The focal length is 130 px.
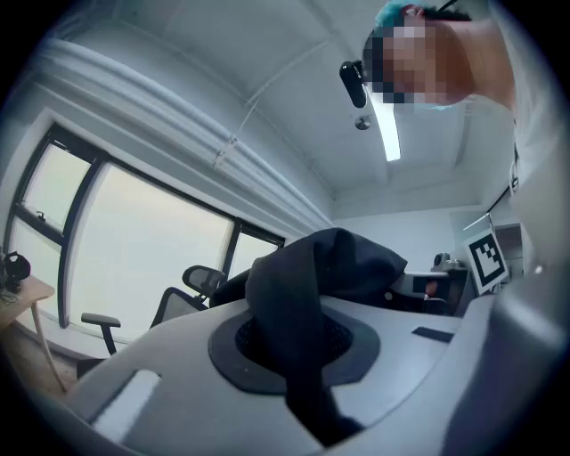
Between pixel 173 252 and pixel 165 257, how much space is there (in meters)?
0.101

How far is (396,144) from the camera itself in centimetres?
120.4

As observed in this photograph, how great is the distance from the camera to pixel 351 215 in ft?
9.075

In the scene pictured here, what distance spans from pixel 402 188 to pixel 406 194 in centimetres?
16.9

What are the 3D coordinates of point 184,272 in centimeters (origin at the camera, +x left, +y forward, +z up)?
(68.7, 76.0, -30.9)

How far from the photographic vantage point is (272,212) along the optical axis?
72.77 inches

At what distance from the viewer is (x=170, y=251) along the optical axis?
1.140 metres

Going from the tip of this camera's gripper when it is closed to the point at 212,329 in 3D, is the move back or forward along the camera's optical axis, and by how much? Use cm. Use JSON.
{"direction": "back", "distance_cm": 5.3}

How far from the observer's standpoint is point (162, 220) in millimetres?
1101

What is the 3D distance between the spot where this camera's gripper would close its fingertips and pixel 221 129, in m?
1.066

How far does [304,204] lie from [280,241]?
0.953m

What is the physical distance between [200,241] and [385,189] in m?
3.392

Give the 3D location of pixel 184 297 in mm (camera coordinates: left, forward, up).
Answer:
(640, 674, -439)

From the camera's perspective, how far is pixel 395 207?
2198 mm

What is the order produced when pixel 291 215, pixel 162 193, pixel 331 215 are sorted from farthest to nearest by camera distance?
1. pixel 331 215
2. pixel 291 215
3. pixel 162 193

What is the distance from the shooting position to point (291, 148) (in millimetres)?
2053

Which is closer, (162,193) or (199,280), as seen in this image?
(199,280)

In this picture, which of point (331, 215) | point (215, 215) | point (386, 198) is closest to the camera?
point (215, 215)

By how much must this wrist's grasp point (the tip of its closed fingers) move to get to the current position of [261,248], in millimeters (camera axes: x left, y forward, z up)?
(387, 1900, -259)

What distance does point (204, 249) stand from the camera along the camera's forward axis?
142.2 cm

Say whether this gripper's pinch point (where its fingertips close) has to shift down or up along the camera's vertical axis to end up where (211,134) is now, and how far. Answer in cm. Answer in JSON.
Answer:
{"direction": "up", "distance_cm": 68.7}

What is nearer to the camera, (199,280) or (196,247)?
(199,280)

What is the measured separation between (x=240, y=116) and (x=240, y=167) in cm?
85.8

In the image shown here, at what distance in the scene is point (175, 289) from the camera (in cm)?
71.2

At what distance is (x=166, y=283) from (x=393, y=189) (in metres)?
3.925

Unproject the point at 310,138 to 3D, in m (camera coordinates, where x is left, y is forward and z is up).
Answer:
(-0.395, 1.953, 1.464)

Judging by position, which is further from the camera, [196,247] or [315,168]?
[315,168]
